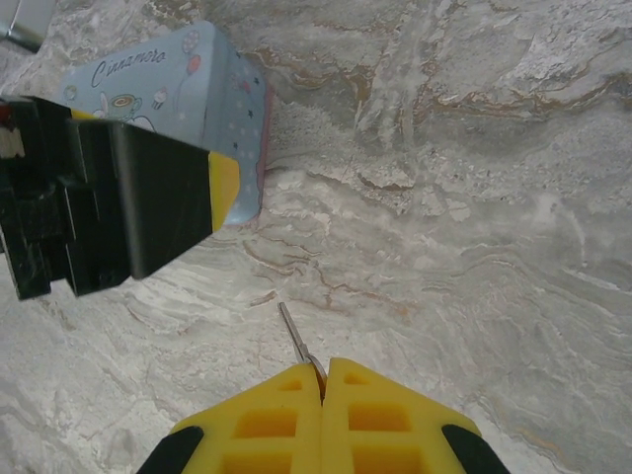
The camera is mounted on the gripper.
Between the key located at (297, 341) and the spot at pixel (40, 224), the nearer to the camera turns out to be the spot at pixel (40, 224).
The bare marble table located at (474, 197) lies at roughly 9.2 inches from the camera.
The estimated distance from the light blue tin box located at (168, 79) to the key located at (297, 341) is 7.9 inches.
